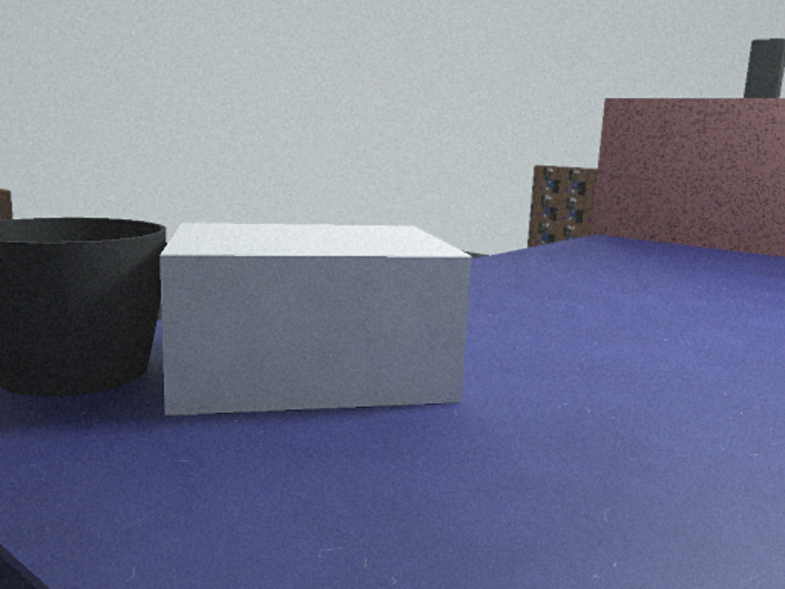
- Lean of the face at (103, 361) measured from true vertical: 12 deg
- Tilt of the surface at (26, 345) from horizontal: 79 deg
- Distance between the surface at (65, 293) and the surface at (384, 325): 18.5 centimetres
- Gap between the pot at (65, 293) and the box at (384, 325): 0.5 centimetres
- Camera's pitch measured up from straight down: 77 deg
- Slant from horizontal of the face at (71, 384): 77 deg
